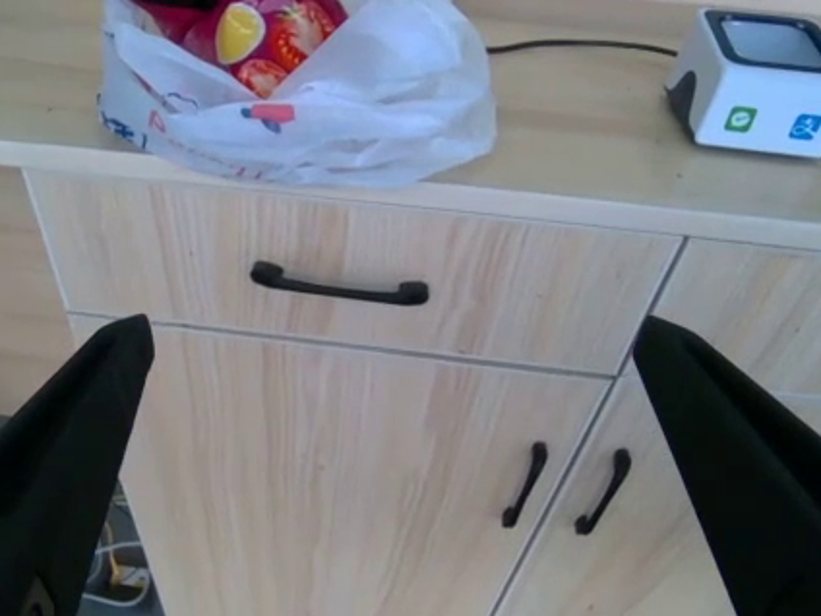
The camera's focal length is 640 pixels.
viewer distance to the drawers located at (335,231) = 45 centimetres
